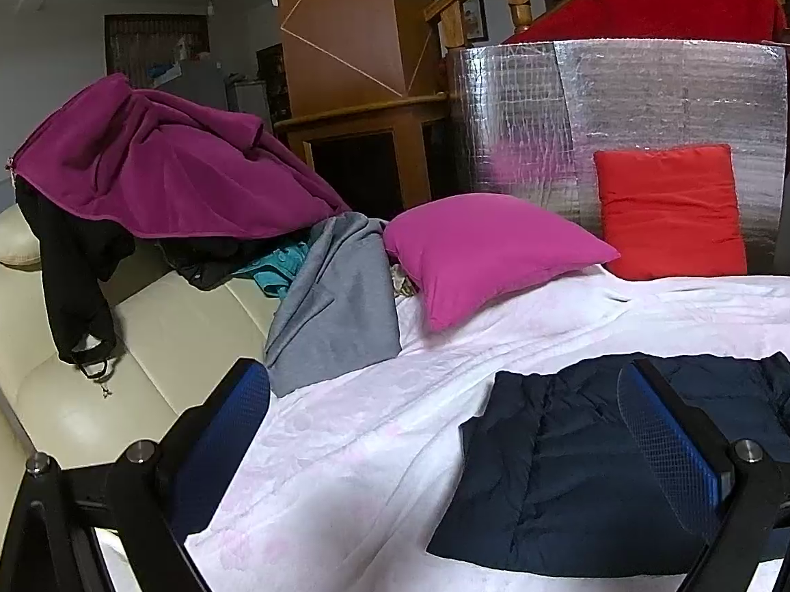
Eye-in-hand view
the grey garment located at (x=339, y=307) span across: 23.7 cm
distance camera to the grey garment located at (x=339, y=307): 80.4 cm
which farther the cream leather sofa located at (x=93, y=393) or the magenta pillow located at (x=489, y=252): The magenta pillow
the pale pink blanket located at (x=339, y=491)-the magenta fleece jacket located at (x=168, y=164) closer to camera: The pale pink blanket
